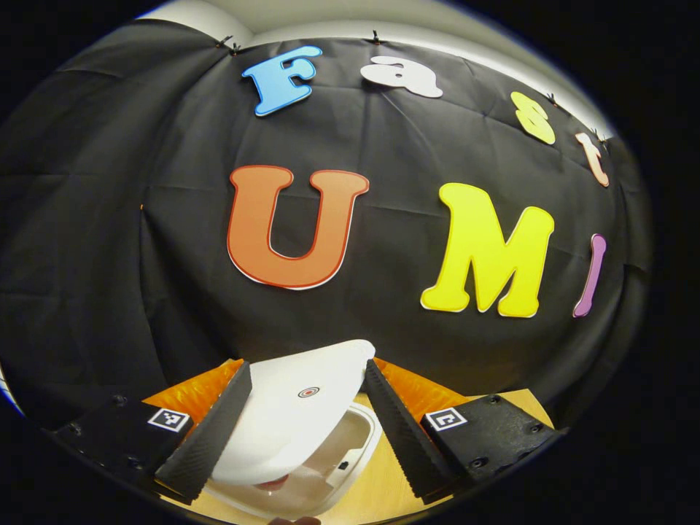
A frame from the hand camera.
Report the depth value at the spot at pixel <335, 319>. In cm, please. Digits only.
47.5
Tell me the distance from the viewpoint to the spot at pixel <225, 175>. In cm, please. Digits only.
46.0
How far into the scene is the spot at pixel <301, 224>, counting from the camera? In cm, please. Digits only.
46.9
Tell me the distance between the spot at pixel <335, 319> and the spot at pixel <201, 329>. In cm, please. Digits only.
36.1
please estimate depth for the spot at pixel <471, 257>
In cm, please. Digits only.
45.9
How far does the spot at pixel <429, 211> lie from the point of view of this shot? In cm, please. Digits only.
46.3
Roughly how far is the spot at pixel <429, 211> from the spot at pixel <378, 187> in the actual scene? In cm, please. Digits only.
11.9
